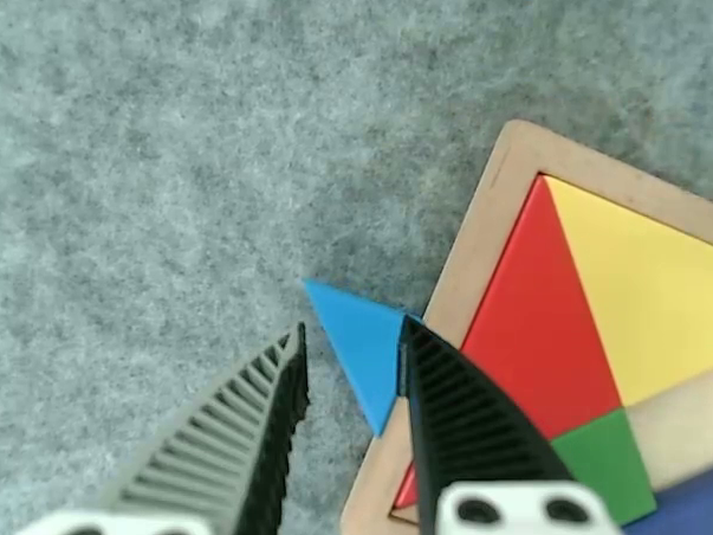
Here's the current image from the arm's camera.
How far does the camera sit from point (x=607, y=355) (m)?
0.140 m.

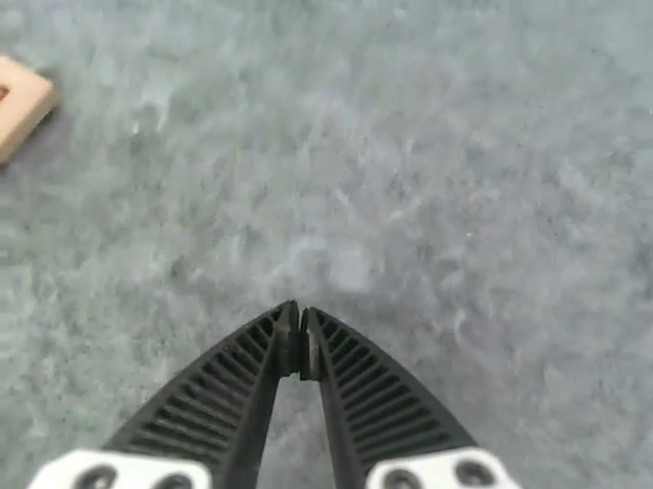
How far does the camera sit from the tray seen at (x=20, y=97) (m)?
0.159 m.

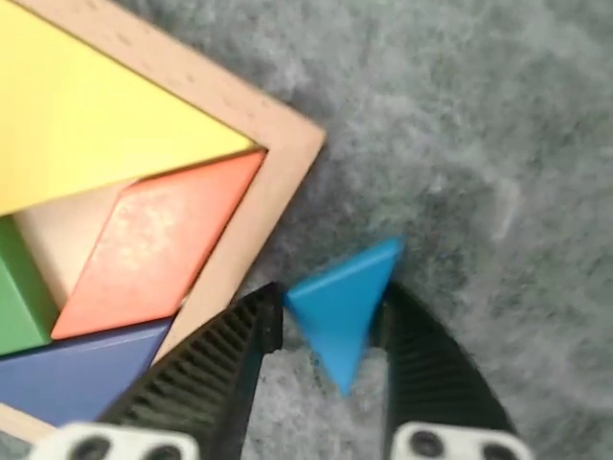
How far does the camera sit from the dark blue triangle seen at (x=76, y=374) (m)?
0.120 m.

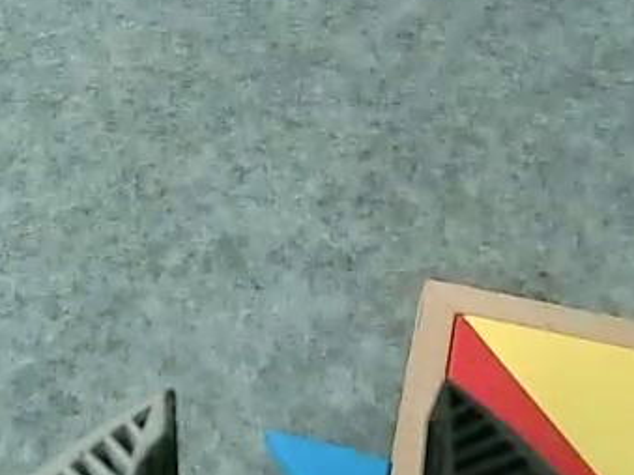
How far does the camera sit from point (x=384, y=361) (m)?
0.242 m.

